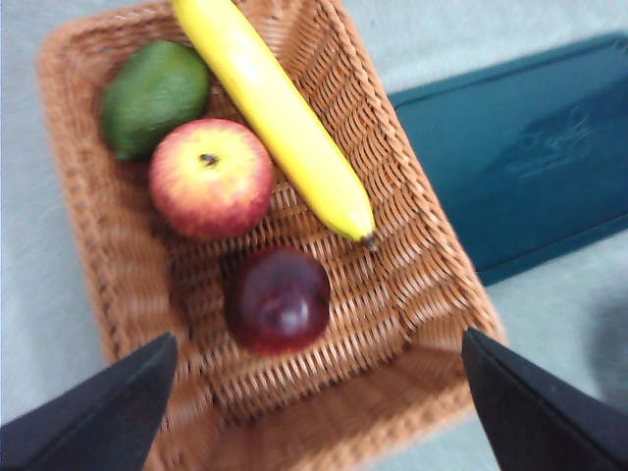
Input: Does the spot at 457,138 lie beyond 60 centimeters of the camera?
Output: No
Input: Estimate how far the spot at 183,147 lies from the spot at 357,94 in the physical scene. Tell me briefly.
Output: 12.1 centimeters or so.
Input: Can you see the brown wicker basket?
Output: Yes
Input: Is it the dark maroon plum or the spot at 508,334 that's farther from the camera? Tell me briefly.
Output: Probably the spot at 508,334.
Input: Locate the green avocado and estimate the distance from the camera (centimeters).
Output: 154,94, 26.7 centimeters
